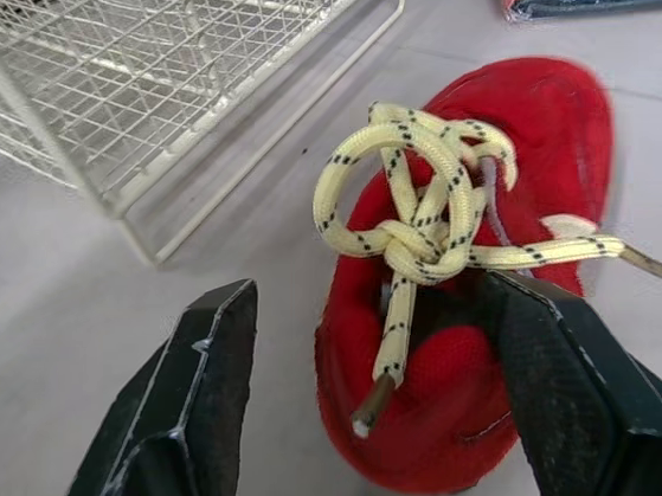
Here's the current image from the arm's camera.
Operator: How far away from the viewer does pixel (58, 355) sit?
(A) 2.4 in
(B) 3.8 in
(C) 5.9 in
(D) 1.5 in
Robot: (C) 5.9 in
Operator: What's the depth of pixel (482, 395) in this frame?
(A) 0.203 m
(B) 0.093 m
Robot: (B) 0.093 m
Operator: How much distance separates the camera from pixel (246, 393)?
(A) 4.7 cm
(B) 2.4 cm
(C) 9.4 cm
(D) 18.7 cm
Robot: (C) 9.4 cm
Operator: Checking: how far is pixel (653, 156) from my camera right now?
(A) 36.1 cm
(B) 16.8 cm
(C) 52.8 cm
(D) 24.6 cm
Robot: (B) 16.8 cm
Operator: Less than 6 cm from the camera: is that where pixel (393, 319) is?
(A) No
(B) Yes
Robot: (A) No
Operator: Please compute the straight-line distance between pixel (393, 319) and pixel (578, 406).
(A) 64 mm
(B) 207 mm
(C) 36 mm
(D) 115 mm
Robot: (C) 36 mm
